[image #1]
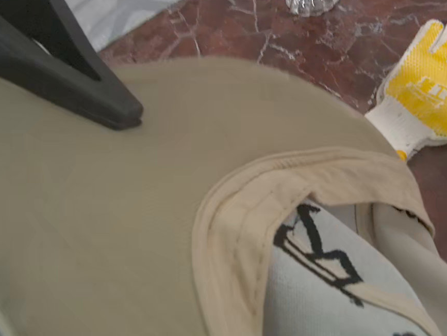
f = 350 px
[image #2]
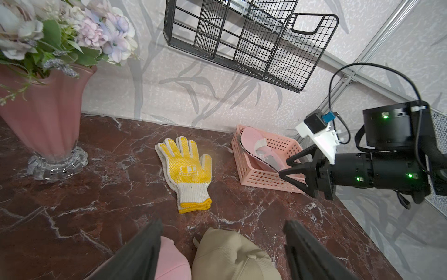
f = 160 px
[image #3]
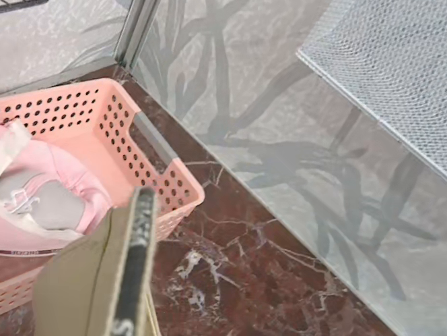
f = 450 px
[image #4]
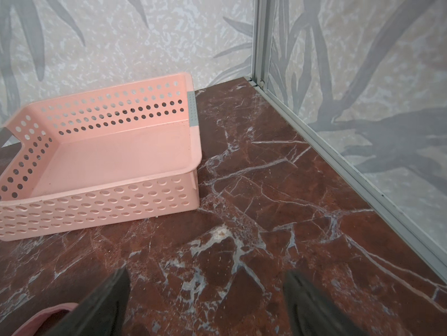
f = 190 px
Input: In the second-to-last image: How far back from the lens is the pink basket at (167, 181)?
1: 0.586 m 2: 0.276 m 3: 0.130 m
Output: 1
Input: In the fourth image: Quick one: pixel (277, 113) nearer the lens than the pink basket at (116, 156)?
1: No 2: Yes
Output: 1
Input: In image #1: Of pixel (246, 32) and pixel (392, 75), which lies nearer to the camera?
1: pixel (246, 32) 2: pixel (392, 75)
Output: 2
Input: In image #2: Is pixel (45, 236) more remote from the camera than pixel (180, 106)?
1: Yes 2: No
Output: 2
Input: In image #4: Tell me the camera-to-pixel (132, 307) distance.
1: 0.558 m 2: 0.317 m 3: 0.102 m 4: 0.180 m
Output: 4
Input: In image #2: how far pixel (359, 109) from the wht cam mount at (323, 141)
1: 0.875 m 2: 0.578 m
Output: 2
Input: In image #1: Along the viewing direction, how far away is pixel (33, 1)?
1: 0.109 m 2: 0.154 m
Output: 2
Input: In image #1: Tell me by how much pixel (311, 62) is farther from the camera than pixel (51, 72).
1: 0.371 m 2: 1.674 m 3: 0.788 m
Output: 1
